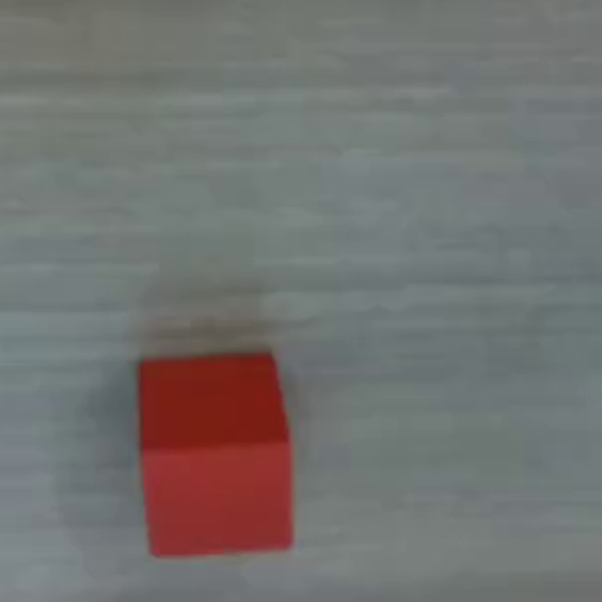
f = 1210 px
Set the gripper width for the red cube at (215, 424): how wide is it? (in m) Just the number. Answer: 0.025
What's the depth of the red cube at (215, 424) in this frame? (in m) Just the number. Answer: 0.207
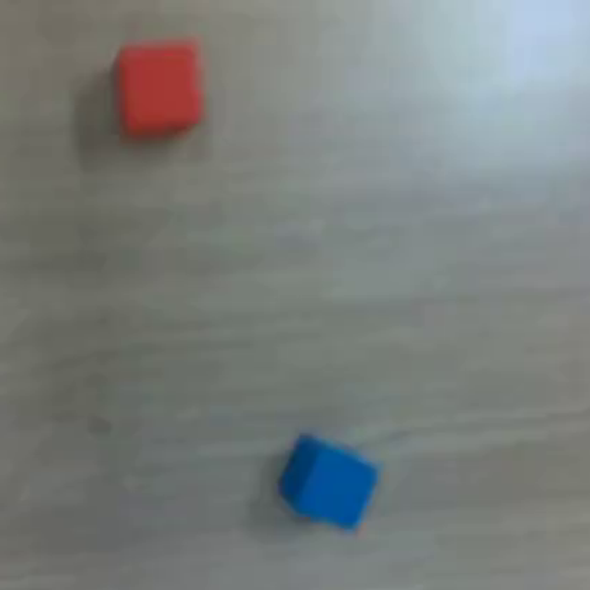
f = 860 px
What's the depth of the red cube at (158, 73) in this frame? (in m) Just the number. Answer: 0.287
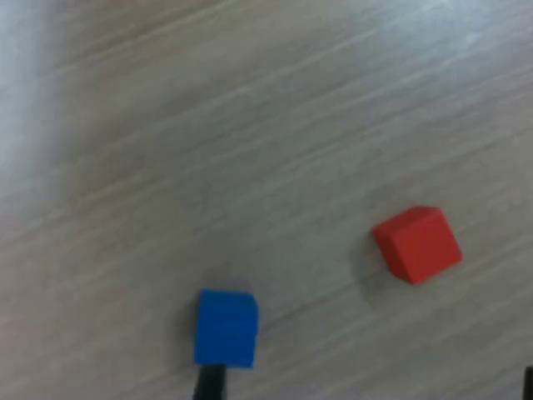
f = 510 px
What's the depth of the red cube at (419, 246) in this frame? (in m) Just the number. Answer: 0.222
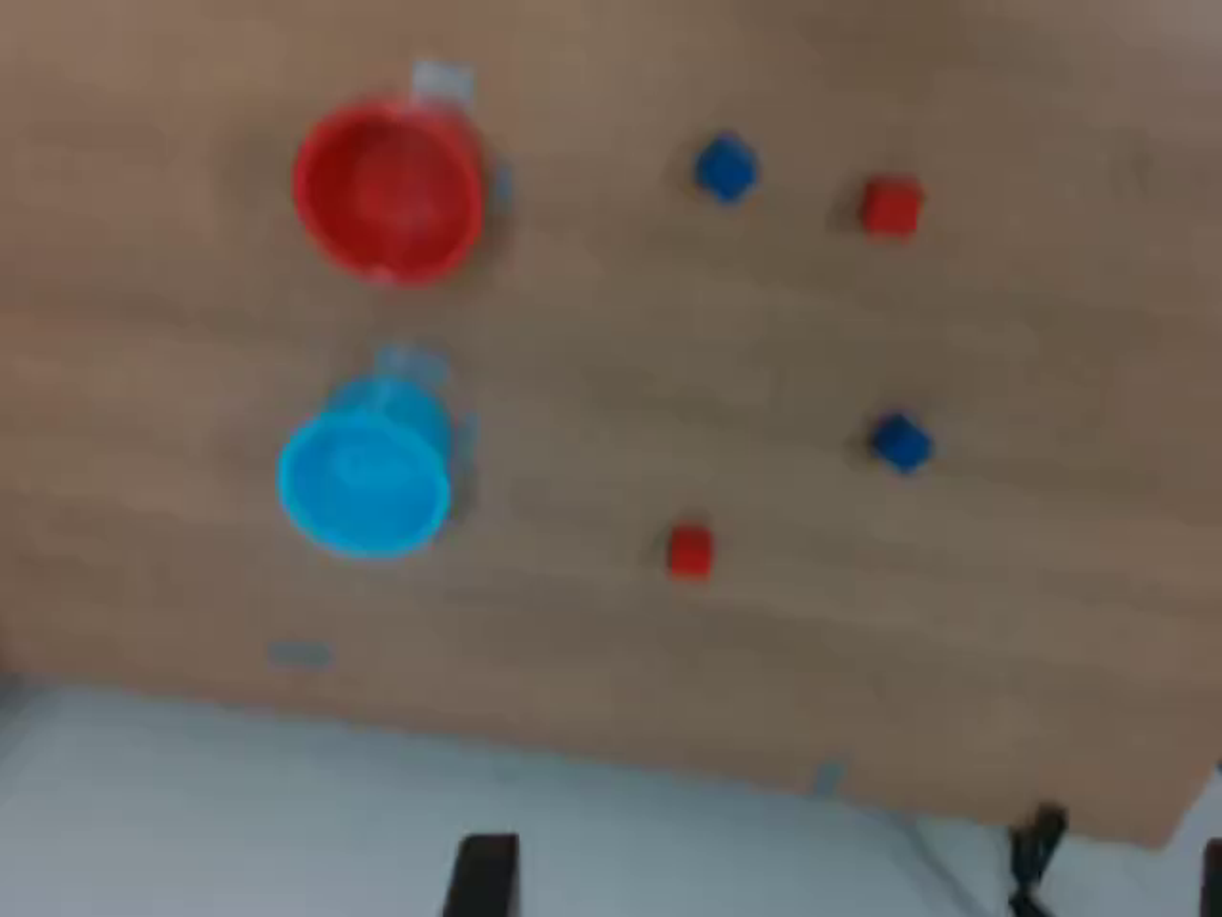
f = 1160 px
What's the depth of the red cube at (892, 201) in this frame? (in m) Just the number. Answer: 0.633
